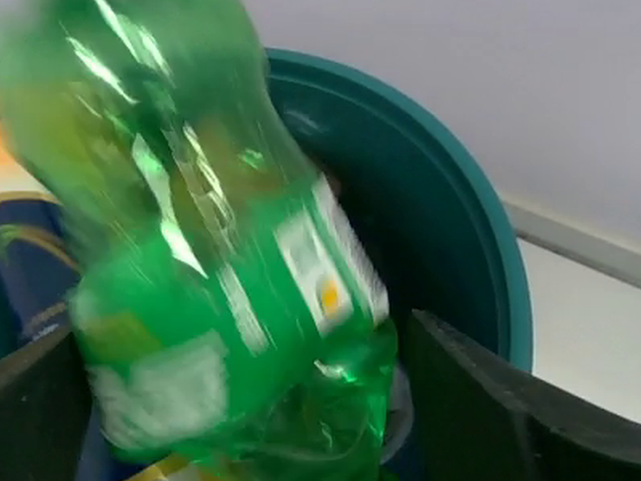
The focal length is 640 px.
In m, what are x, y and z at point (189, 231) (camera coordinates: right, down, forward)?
(-0.026, -0.002, 0.125)

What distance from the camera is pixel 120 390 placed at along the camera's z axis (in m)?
0.12

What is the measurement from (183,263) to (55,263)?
9.7cm

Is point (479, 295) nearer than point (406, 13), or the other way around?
point (479, 295)

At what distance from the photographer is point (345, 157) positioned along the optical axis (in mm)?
261

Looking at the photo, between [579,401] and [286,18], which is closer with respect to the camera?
[579,401]

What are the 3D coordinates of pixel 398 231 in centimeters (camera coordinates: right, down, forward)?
(3.1, -0.3, 25.6)

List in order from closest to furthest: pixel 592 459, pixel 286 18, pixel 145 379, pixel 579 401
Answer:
pixel 592 459 < pixel 579 401 < pixel 145 379 < pixel 286 18

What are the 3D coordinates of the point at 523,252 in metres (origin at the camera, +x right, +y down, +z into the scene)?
(0.163, 0.010, 0.525)

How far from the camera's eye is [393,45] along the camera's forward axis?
19.37 inches

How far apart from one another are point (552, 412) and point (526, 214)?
1.539 ft

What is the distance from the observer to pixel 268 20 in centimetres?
55.6

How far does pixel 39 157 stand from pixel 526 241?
46.0 cm

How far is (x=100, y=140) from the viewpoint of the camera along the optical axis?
0.423 ft

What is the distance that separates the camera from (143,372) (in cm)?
12.1

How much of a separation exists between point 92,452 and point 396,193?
14.2 centimetres

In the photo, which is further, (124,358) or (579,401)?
(124,358)

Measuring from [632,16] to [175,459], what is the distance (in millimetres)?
349

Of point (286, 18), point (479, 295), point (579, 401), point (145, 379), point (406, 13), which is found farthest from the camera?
point (286, 18)

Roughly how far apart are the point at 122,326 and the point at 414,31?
0.40 metres

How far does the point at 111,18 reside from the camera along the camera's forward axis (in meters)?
0.13

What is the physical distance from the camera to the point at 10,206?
0.20 m

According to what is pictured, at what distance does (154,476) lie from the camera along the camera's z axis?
0.17 metres
